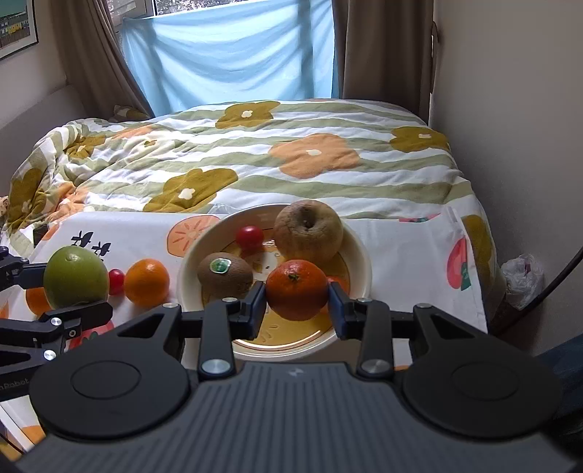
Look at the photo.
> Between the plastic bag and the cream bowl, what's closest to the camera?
the cream bowl
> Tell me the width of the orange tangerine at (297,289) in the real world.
30mm
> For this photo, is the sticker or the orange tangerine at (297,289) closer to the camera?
the orange tangerine
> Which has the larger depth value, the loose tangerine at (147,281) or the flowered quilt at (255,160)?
the flowered quilt
